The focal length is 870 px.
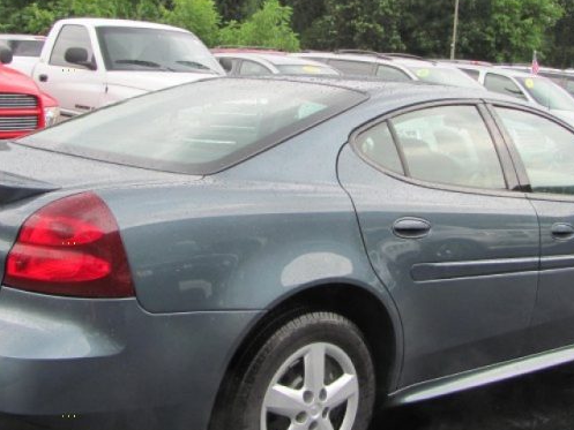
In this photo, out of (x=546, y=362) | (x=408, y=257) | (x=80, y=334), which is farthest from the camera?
(x=546, y=362)

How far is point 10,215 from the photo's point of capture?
2813 millimetres

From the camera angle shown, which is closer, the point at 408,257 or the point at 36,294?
the point at 36,294

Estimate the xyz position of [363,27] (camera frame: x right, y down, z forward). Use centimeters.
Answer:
(567, -1399, 6426)

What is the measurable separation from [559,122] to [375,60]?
1228cm

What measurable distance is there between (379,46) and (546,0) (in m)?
13.5

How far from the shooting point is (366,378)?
10.9 feet

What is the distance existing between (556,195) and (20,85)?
505cm

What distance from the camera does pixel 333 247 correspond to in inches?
123

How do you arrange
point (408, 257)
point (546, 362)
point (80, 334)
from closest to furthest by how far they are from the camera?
point (80, 334)
point (408, 257)
point (546, 362)

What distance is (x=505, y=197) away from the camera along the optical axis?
3.85m

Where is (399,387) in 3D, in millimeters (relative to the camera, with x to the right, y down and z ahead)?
(442, 682, 3457)

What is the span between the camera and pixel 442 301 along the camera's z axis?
11.4 feet

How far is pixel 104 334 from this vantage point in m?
2.68

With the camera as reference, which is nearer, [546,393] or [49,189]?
[49,189]

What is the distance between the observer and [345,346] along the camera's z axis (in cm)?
321

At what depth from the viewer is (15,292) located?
275 centimetres

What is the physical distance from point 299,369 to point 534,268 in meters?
1.32

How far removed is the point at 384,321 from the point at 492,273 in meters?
0.62

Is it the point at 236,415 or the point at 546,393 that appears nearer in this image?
the point at 236,415

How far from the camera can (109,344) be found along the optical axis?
2.68 meters

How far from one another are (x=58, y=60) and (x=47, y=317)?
8850 mm

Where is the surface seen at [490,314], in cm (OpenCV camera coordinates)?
(86, 42, 370)
